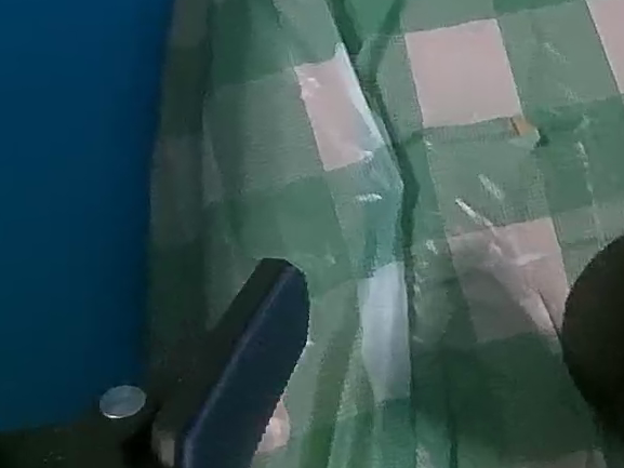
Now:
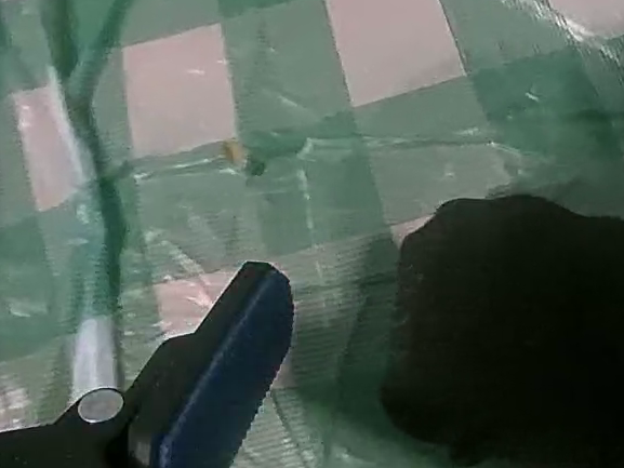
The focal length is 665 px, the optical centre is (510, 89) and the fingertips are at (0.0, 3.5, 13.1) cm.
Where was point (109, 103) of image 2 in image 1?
[396, 79]
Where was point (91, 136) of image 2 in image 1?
[381, 107]
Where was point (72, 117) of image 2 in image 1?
[363, 89]
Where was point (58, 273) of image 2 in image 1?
[347, 226]
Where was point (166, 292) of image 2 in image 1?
[457, 243]
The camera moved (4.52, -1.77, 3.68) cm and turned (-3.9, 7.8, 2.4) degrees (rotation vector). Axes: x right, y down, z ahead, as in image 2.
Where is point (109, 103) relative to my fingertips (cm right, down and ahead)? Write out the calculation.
Match in image 1: (396, 79)
Lens distortion: too large to triangulate
Depth ≈ 15.4 cm
Right of the camera ≈ -10.7 cm
Down from the camera ≈ 0.4 cm
From the fingertips = (right, down, depth) - fingertips = (-10.7, 0.4, 15.4) - (0.0, 3.5, 13.1) = (-10.7, -3.1, 2.3) cm
Is that point where the fingertips would close? no
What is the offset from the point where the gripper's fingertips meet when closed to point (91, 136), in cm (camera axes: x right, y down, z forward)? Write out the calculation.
Match in image 1: (381, 107)
Lens distortion: too large to triangulate
Depth ≈ 14.8 cm
Right of the camera ≈ -10.9 cm
Down from the camera ≈ 1.2 cm
From the fingertips = (right, down, depth) - fingertips = (-10.9, 1.2, 14.8) - (0.0, 3.5, 13.1) = (-10.9, -2.3, 1.7) cm
Is that point where the fingertips would close? no
